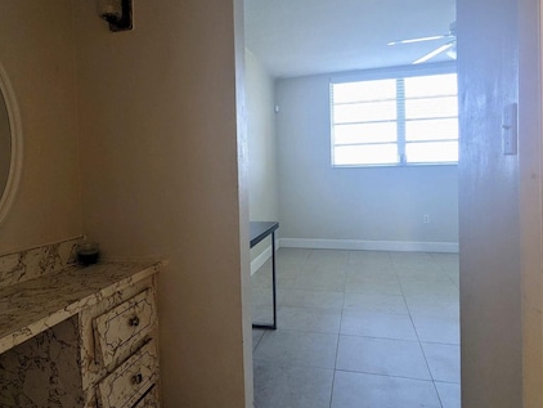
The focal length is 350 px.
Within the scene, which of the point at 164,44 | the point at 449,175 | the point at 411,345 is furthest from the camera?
the point at 449,175

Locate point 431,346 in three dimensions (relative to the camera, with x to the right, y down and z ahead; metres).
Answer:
(1.00, 0.90, 2.45)

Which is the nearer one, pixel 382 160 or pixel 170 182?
pixel 170 182

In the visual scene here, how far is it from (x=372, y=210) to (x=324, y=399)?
3730mm

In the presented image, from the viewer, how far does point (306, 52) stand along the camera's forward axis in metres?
4.10

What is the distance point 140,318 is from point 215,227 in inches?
17.8

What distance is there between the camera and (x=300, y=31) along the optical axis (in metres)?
3.43

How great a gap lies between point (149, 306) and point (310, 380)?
110cm

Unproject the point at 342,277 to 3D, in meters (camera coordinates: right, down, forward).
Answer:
(0.74, 0.78, 3.99)

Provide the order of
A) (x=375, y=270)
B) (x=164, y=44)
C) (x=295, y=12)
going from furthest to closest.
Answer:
1. (x=375, y=270)
2. (x=295, y=12)
3. (x=164, y=44)

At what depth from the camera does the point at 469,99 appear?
1197mm

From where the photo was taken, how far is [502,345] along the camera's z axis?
1.01 metres

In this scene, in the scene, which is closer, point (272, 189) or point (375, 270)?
point (375, 270)

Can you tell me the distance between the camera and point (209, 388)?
148 cm

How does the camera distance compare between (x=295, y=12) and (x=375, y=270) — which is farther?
(x=375, y=270)

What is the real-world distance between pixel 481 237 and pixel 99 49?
5.29ft

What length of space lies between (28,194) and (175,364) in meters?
0.92

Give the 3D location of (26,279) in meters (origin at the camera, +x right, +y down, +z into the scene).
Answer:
(-0.93, 0.28, 1.24)

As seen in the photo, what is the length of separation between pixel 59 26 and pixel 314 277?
11.0 feet

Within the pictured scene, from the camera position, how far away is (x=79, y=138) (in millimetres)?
1476

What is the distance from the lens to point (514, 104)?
2.68 feet

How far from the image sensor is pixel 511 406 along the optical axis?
0.97 metres

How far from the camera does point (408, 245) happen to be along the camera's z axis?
5.23 m
